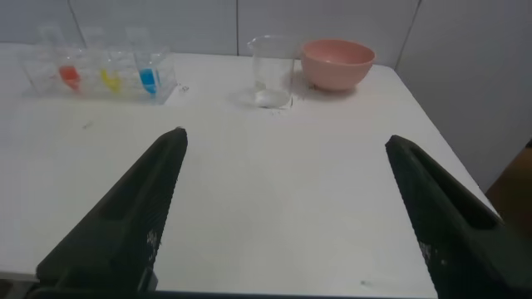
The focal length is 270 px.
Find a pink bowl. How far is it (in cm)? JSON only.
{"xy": [347, 54], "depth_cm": 58.2}
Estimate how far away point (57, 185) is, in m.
0.338
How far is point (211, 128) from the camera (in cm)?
44.2
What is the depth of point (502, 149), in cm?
80.7
